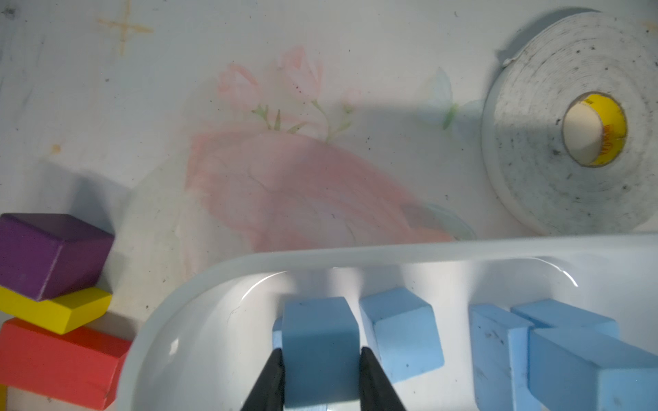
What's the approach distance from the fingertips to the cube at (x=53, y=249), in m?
Roughly 0.028 metres
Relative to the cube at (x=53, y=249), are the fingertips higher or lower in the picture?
Lower
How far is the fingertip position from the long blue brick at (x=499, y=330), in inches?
Roughly 3.6 inches
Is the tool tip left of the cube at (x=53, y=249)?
No
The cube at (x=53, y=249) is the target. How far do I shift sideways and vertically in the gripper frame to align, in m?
Left: 0.126 metres, then up: 0.029 metres
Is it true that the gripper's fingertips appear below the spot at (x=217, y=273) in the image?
Yes
